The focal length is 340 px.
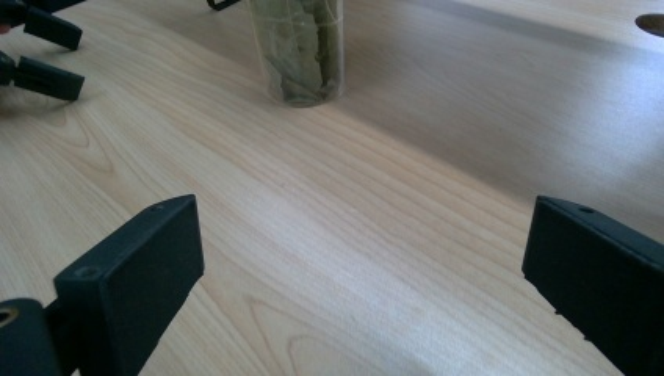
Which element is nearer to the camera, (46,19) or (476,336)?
(476,336)

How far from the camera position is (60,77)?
26.1 cm

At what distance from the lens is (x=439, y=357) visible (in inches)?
5.87

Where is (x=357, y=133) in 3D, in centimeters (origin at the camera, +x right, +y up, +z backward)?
(1.9, 3.8, -24.0)

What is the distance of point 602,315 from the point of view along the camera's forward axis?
67mm

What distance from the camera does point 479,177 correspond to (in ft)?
0.693

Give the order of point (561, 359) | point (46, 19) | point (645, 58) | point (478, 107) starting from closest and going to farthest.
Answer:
point (561, 359) → point (478, 107) → point (645, 58) → point (46, 19)

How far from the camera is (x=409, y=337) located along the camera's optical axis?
0.508ft

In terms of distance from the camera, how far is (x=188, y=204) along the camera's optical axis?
81 millimetres

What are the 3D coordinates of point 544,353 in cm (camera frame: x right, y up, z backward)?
(9.3, -7.3, -14.8)

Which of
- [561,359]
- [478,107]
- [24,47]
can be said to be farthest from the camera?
[24,47]

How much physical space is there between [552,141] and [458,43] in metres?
0.135

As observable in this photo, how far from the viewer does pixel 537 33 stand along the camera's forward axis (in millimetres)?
315

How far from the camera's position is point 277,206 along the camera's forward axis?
0.205m

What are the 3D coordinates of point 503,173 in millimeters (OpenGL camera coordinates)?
(108, 9, -213)

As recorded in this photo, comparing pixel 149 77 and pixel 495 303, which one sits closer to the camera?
pixel 495 303

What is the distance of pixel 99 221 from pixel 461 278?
21.0cm

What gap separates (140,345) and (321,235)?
13.1cm

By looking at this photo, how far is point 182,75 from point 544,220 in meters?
0.303

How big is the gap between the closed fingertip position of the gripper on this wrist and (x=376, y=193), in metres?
0.096

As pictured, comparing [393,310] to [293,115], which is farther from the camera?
[293,115]

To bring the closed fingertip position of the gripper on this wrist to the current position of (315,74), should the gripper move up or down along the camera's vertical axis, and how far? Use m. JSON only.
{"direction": "up", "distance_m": 0.088}

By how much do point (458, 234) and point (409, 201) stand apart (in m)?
0.033

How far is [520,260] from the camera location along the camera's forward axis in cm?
17.6

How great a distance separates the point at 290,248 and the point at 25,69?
0.241 meters

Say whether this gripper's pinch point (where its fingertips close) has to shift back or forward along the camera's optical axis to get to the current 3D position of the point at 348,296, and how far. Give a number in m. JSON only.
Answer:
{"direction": "forward", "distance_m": 0.056}

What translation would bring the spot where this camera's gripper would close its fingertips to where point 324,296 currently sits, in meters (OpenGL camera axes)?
(-0.012, -0.048, -0.056)
